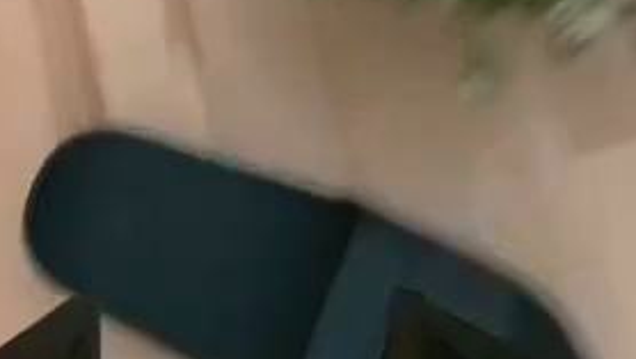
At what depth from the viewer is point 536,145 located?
1.104ft

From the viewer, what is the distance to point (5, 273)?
32.3cm

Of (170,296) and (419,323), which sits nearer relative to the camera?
(419,323)

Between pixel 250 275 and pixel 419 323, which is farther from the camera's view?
pixel 250 275

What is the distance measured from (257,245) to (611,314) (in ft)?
0.476

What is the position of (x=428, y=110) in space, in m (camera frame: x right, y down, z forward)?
(0.046, -0.030, 0.338)

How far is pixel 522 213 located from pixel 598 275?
38 millimetres

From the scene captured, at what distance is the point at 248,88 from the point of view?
1.118ft

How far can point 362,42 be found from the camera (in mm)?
346

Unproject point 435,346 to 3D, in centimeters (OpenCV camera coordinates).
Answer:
(1.3, 2.0, 9.0)

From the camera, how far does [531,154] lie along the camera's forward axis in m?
0.335

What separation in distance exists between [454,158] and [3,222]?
205 mm

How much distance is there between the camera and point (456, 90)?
1.118 feet

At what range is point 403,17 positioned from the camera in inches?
13.74

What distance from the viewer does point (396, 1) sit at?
1.151ft

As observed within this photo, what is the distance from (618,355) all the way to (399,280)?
4.18 inches

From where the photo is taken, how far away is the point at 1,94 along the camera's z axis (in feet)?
1.111

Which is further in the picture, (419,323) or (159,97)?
(159,97)

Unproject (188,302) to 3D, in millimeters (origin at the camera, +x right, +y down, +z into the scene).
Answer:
(-54, 51, 300)

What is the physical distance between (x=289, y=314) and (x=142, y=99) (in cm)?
12.3

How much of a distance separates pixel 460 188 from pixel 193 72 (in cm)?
13.0
